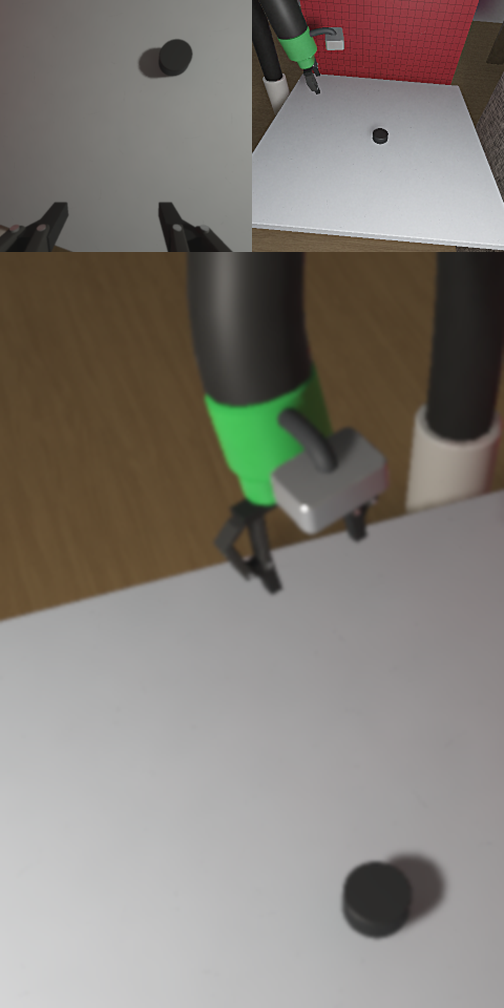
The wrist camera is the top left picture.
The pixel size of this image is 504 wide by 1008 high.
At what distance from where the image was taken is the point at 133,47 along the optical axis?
0.31 meters

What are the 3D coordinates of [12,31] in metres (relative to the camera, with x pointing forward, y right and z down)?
(0.348, -0.224, -0.186)

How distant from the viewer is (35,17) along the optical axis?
0.34m

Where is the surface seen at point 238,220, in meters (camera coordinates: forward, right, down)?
(0.273, 0.180, 0.152)

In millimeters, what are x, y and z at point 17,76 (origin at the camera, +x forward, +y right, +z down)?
(342, -213, -95)

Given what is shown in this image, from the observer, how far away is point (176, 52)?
0.900 feet

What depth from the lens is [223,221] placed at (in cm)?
27.6

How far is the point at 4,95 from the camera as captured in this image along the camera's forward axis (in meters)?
0.34

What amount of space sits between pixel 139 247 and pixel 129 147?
173 mm

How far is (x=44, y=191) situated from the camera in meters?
0.32

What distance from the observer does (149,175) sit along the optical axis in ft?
0.97

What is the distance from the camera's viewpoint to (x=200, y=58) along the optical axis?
0.29 m

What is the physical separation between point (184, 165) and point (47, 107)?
271 millimetres

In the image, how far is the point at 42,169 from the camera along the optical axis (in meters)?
0.33
